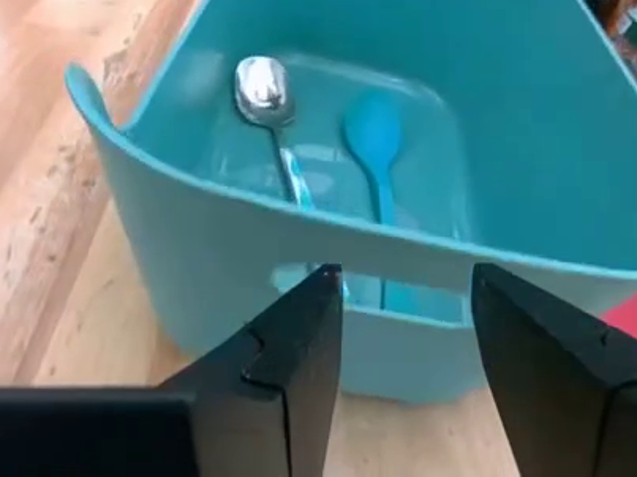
If a robot correctly reported which side of the teal spoon seen at (370, 138) the silver spoon seen at (263, 86) is on, what did it report, right or left? Answer: Left
Counting items across the picture from one side, which side, left or right, should you count from for the silver spoon seen at (263, 86) to be counted after the teal spoon seen at (370, 138)? Answer: Right
